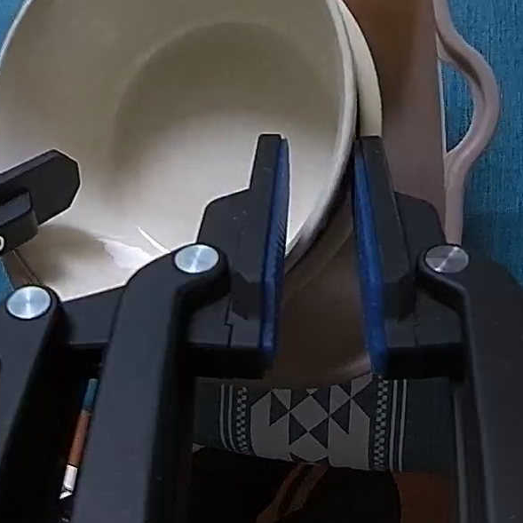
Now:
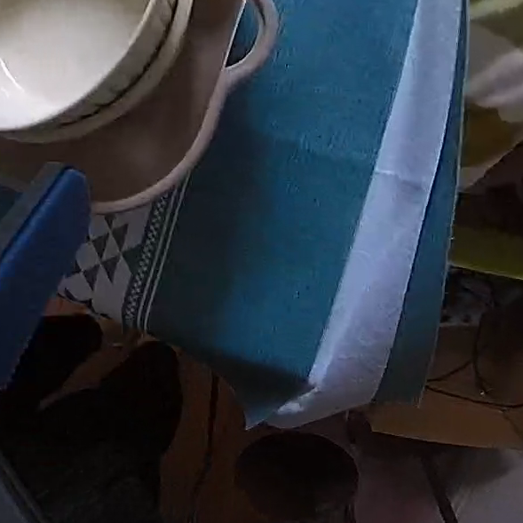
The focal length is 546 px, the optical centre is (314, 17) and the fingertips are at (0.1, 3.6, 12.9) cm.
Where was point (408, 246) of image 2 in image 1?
out of view
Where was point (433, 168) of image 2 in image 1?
out of view
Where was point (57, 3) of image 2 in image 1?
[185, 142]
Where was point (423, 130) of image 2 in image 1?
out of view
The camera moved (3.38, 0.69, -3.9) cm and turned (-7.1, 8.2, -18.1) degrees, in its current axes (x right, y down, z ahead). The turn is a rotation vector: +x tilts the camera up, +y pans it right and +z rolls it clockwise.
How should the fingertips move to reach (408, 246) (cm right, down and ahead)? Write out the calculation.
In image 1: out of view, so can't triangulate
Estimated depth ≈ 18.7 cm
Right of the camera ≈ 3.5 cm
Down from the camera ≈ 8.5 cm
Offset = (right, down, depth) - fingertips = (3.5, 8.5, 18.7) - (0.1, 3.6, 12.9) = (3.4, 4.9, 5.8) cm
Between the fingers? no
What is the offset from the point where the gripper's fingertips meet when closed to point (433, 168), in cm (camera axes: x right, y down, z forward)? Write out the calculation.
In image 1: out of view, so can't triangulate
Estimated depth ≈ 19.0 cm
Right of the camera ≈ 4.3 cm
Down from the camera ≈ 5.5 cm
Offset = (right, down, depth) - fingertips = (4.3, 5.5, 19.0) - (0.1, 3.6, 12.9) = (4.2, 1.9, 6.1) cm
Between the fingers? no
